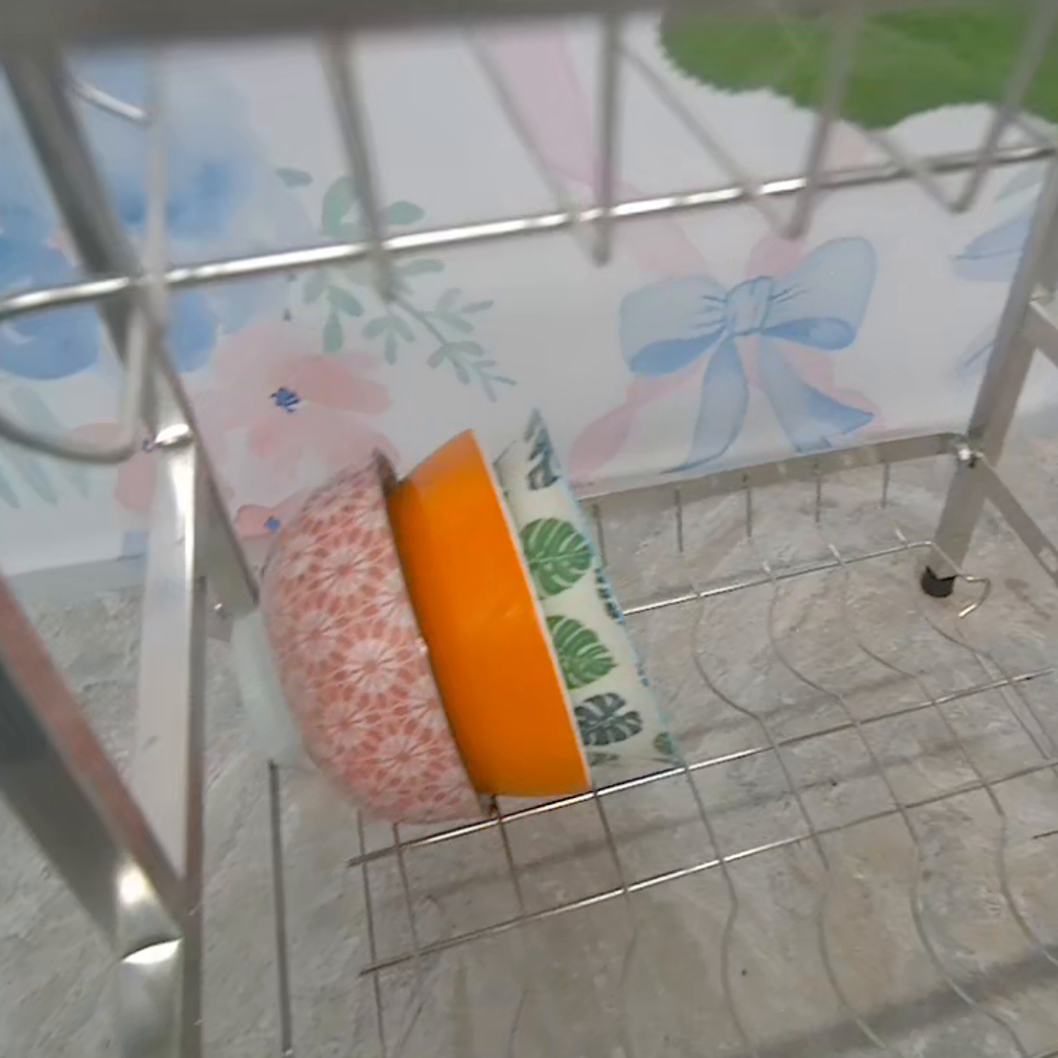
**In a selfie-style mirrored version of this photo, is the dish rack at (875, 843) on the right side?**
No.

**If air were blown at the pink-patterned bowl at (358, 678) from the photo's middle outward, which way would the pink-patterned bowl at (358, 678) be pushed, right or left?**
Left.

